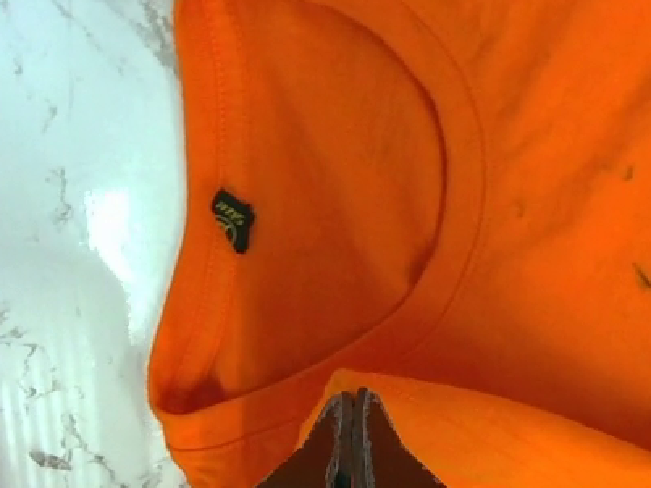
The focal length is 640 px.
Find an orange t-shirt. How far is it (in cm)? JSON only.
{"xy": [541, 197], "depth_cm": 25.0}
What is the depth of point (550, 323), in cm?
26.7
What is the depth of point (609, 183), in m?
0.254
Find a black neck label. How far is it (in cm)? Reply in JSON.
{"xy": [233, 214], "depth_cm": 21.8}
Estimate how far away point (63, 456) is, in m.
0.245
